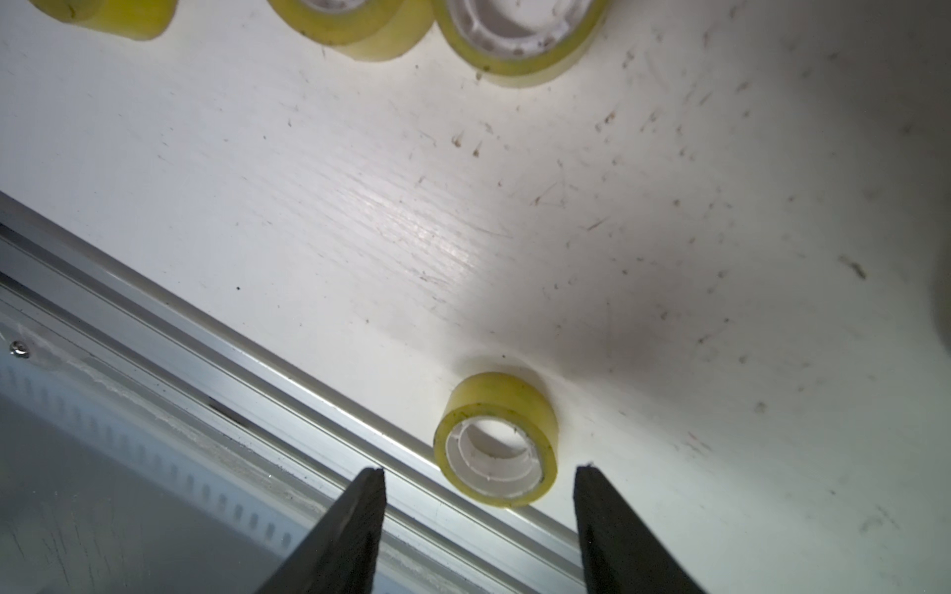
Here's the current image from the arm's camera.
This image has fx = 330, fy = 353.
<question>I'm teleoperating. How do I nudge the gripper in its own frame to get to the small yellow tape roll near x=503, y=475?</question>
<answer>right by 1.0 cm / down by 2.9 cm / forward by 2.4 cm</answer>
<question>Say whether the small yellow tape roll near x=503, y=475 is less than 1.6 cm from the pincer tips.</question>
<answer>no</answer>
